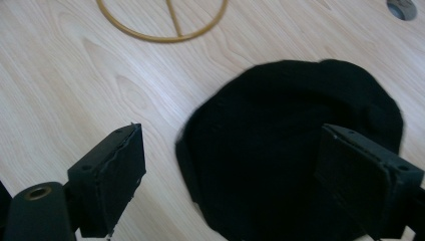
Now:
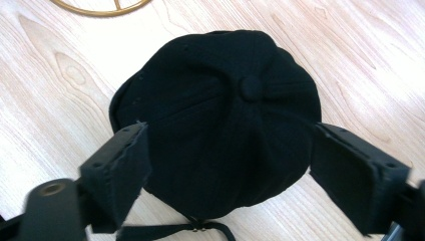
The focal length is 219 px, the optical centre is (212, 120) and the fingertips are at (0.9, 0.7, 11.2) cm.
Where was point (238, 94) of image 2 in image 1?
[361, 123]
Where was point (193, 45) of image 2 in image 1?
[293, 73]
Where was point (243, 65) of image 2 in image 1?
[359, 94]
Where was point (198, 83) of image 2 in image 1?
[303, 111]
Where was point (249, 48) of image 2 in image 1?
[354, 76]
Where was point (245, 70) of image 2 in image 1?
[363, 99]
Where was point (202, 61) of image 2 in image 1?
[309, 88]
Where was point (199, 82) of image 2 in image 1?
[304, 110]
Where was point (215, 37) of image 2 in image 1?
[313, 64]
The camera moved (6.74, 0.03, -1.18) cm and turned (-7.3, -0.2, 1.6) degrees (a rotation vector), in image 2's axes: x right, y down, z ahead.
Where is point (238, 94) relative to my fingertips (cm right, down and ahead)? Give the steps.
Same point in image 1: (361, 123)
Lens distortion: small
Without the rotation = (361, 123) rotated by (7.3, 0.2, -1.6) degrees = (363, 91)
Parallax in x = 363 − 238 = 125 px
Pixels from centre = 363 − 212 = 151 px
Depth = (focal length × move right − pixels from centre × move ahead) / parallax = (219 × 6.74 − 151 × (-1.18)) / 125 = (1476.06 − (-178.18)) / 125 = 1654.24 / 125 = 13.2 cm
Right of the camera = (x − centre x) × depth / focal length = (238 − 212) × 13.2 / 219 = 1.6 cm
Down from the camera = (y − centre y) × depth / focal length = (94 − 120) × 13.2 / 219 = -1.6 cm
From the fingertips = (right, down, depth) − fingertips = (1.6, -1.6, 13.2) − (0.9, 0.7, 11.2) = (0.7, -2.3, 2.0) cm
Between the fingers? no
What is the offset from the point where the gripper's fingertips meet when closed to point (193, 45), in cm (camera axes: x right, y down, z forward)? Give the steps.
Same point in image 1: (293, 73)
Lens distortion: small
Without the rotation = (293, 73) rotated by (7.3, 0.2, -1.6) degrees = (295, 40)
Parallax in x = 295 − 193 = 102 px
Pixels from centre = 295 − 212 = 83 px
Depth = (focal length × move right − pixels from centre × move ahead) / parallax = (219 × 6.74 − 83 × (-1.18)) / 102 = (1476.06 − (-97.94)) / 102 = 1574 / 102 = 15.4 cm
Right of the camera = (x − centre x) × depth / focal length = (193 − 212) × 15.4 / 219 = -1.3 cm
Down from the camera = (y − centre y) × depth / focal length = (45 − 120) × 15.4 / 219 = -5.3 cm
From the fingertips = (right, down, depth) − fingertips = (-1.3, -5.3, 15.4) − (0.9, 0.7, 11.2) = (-2.2, -6.0, 4.2) cm
Between the fingers? no
